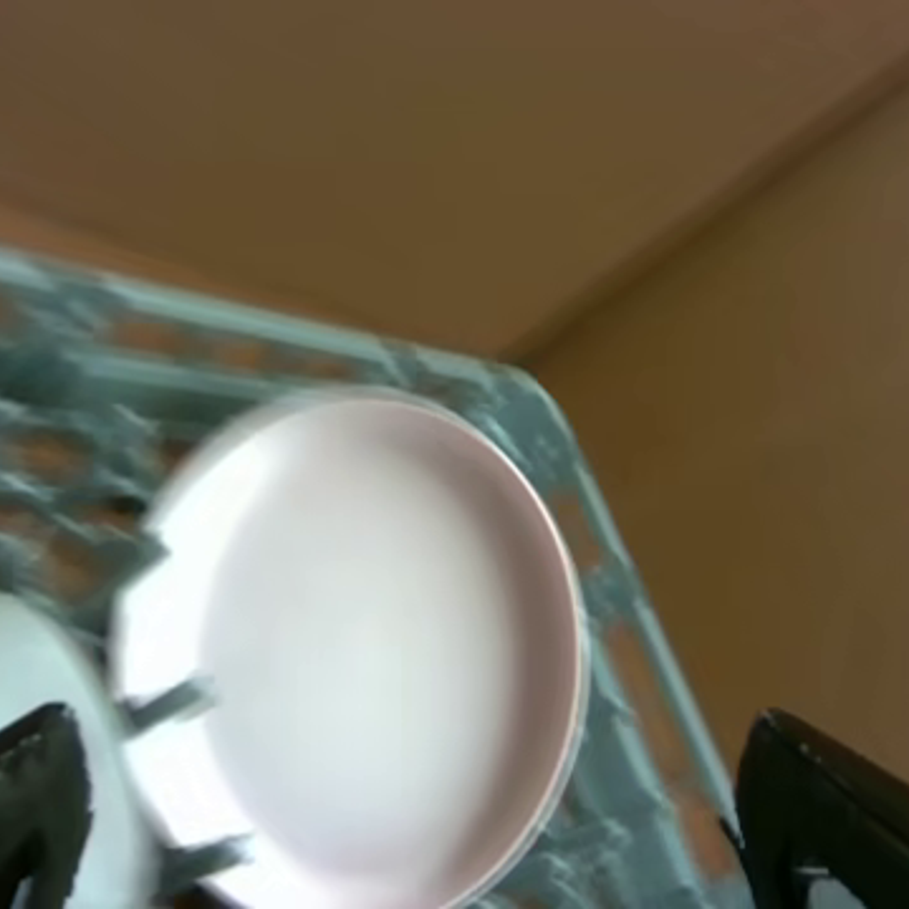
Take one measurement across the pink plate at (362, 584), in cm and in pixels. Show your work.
Physical size ≈ 17.0 cm
Opposite edges: (114, 650), (584, 650)
Size in pixels = 584 - 114 = 470 px
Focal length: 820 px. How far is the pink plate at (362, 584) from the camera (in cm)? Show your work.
Distance from the camera = focal length * physical size / size in pixels = 820 * 17.0 / 470 = 29.7 cm
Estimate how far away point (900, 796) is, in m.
0.070
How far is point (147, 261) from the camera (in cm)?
49.7
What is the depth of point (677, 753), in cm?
47.5
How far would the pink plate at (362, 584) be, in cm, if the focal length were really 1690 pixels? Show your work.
Distance from the camera = focal length * physical size / size in pixels = 1690 * 17.0 / 470 = 61.1 cm
